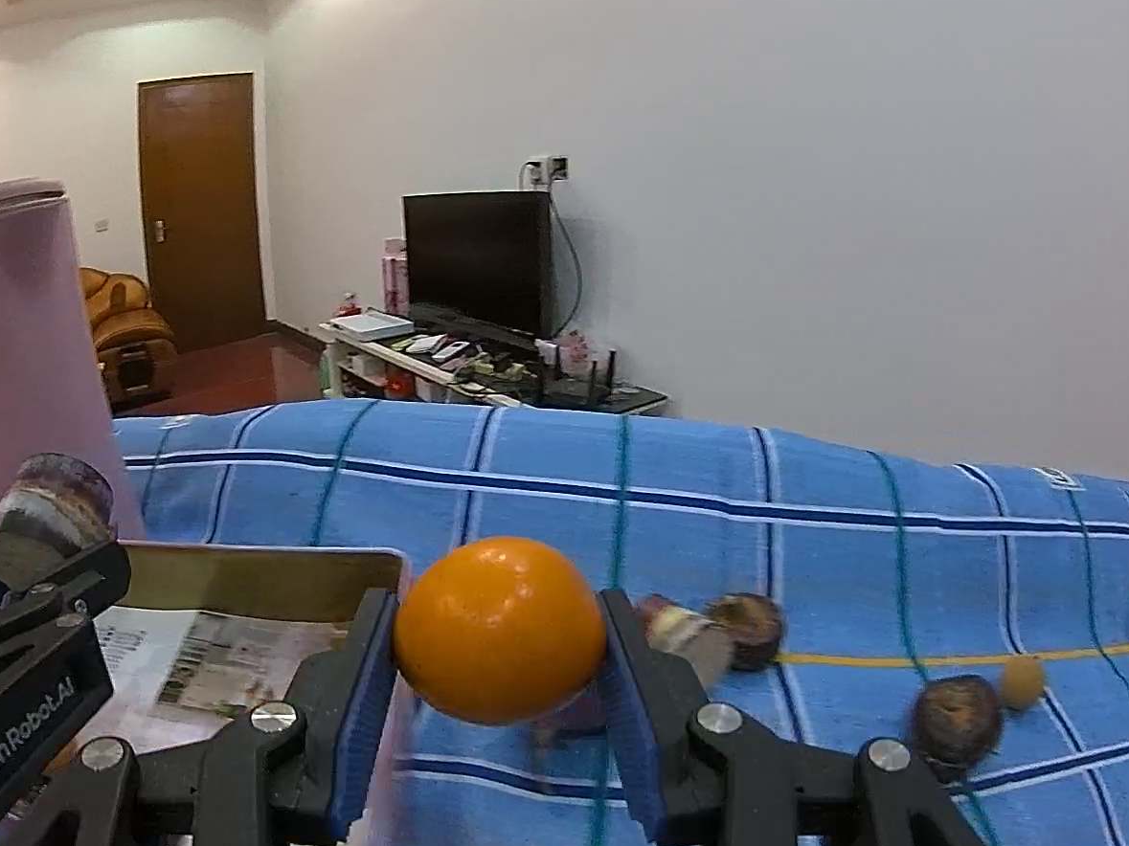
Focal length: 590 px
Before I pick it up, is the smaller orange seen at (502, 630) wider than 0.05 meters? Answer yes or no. no
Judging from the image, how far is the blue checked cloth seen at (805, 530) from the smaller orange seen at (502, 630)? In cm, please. 24.3 centimeters
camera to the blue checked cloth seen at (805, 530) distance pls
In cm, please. 27.4 centimeters
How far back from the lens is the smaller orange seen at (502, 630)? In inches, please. 3.7 inches
